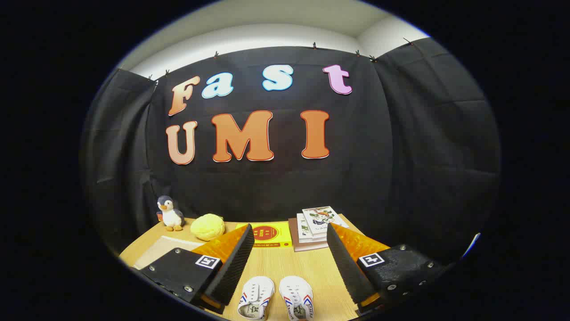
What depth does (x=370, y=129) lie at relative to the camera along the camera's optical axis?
79.8 centimetres

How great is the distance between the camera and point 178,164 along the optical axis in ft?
2.491

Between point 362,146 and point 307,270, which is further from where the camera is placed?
point 362,146

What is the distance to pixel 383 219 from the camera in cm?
84.7

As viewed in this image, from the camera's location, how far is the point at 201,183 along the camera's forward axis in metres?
0.781

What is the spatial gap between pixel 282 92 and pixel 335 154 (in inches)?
20.54

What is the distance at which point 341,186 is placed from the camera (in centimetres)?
83.9

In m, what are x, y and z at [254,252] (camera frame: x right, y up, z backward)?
(-0.136, -0.373, -0.453)

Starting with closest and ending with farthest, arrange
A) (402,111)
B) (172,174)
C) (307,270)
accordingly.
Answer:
(307,270)
(402,111)
(172,174)

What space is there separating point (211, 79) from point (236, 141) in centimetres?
56.2

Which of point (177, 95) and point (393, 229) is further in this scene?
point (393, 229)

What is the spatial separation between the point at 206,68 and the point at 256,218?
124.4 centimetres

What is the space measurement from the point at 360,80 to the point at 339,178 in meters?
0.801

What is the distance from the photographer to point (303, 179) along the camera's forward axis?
81.7 centimetres

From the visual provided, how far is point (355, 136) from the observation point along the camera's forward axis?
819 mm

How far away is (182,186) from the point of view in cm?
77.8

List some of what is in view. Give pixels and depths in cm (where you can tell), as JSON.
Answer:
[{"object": "round yellow plush", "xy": [207, 227], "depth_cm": 49.1}, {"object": "pale flat panel", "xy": [166, 247]}, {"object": "bench", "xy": [285, 268], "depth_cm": 36.6}, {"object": "penguin toy", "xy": [170, 213], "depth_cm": 51.8}, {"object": "yellow book", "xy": [268, 234], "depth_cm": 53.6}]

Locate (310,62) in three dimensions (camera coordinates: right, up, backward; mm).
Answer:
(137, 811, -743)
